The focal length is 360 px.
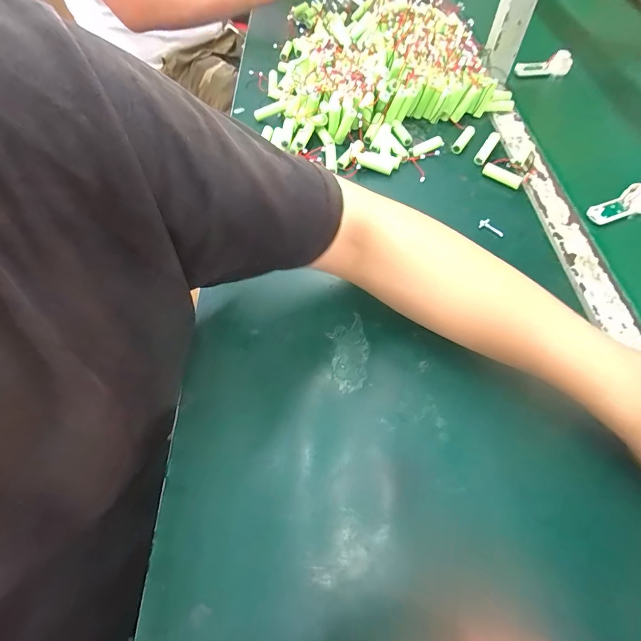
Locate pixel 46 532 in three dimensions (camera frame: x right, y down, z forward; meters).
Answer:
(-0.176, 0.137, 0.233)

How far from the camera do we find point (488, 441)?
29.9 cm

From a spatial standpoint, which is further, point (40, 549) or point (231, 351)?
point (231, 351)

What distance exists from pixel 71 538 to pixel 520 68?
88.7cm

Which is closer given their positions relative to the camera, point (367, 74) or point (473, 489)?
point (473, 489)

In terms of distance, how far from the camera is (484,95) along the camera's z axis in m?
0.522

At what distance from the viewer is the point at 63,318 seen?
191mm

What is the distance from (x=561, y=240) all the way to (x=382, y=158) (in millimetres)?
242

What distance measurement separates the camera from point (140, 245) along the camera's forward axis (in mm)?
206

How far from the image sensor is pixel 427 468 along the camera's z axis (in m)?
0.293

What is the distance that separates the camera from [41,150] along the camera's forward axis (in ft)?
0.501

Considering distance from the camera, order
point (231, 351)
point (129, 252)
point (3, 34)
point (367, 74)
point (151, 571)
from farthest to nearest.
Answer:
point (367, 74), point (231, 351), point (151, 571), point (129, 252), point (3, 34)

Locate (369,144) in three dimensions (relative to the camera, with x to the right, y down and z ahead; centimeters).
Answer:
(7.0, -24.9, 51.2)

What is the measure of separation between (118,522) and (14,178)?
26.9cm

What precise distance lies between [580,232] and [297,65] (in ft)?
1.598

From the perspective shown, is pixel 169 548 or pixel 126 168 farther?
pixel 169 548

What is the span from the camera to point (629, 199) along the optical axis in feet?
1.466

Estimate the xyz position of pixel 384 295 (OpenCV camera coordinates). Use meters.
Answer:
(0.057, -0.022, 0.321)

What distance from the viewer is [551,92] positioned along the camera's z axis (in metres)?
0.648

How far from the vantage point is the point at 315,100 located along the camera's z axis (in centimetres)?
50.9

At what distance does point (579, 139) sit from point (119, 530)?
2.850 feet

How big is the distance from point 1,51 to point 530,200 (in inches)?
19.77

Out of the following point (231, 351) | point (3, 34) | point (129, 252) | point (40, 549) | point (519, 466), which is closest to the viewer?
point (3, 34)
